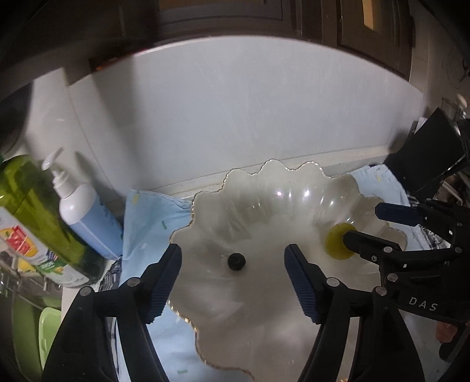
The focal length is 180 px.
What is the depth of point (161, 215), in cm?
25.0
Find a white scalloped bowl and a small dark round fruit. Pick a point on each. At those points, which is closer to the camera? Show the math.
White scalloped bowl: pixel (248, 321), depth ~ 16.5 cm
Small dark round fruit: pixel (235, 261), depth ~ 20.9 cm
Depths: 16.5 < 20.9
Closer to the camera: white scalloped bowl
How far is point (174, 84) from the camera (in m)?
0.16
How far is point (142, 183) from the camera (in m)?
0.24
